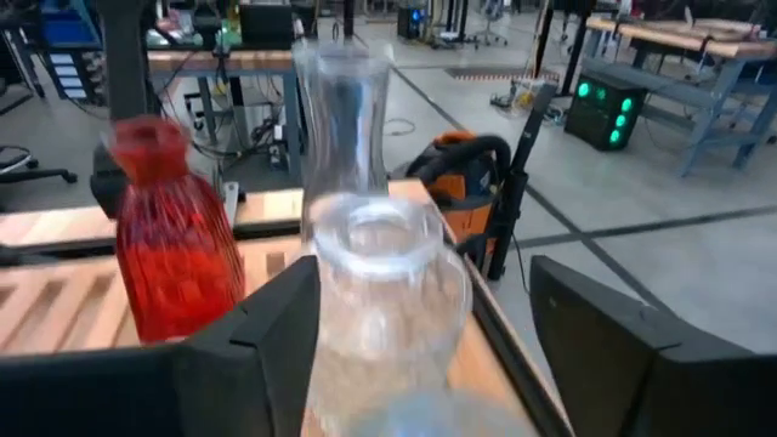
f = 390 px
The red vase at column 176, row 249 sits 14 cm from the gripper's fingertips.
